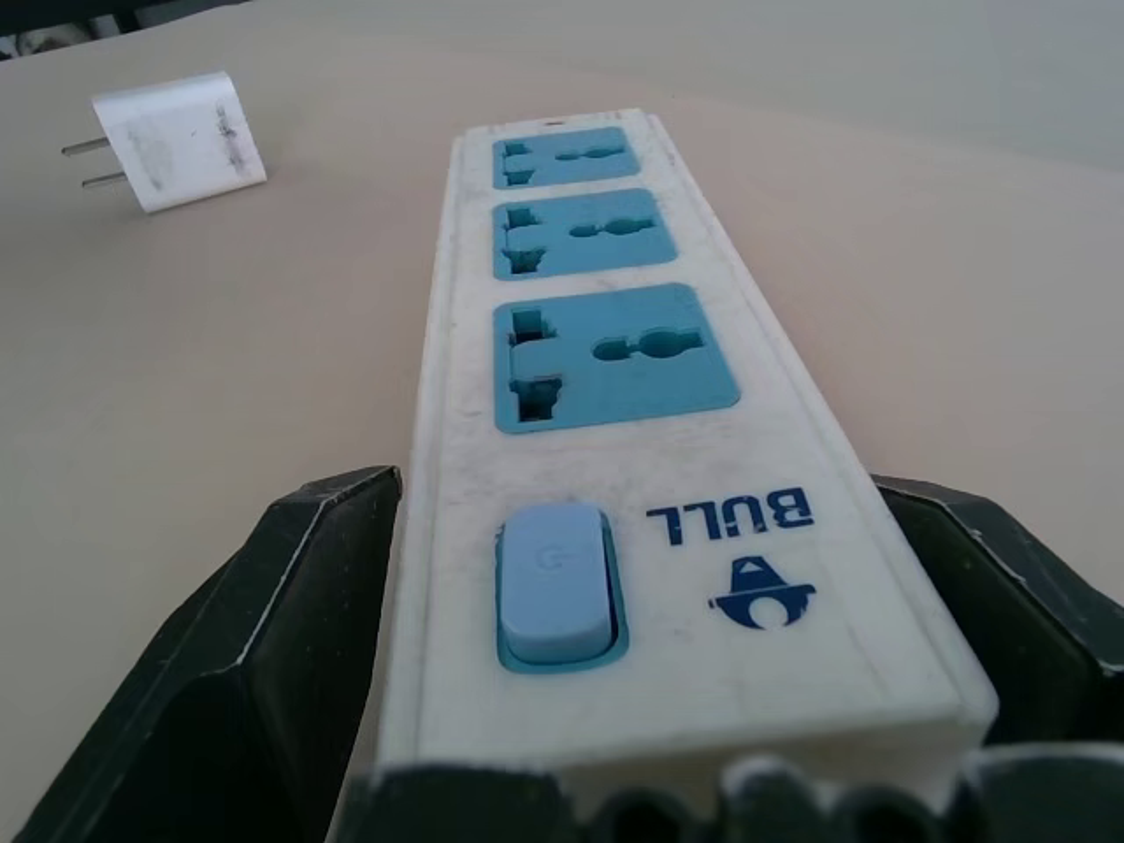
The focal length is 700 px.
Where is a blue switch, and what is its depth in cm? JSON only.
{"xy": [557, 582], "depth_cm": 6.9}
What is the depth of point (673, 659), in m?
0.066
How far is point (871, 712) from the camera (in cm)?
6.1
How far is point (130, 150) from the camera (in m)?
0.231
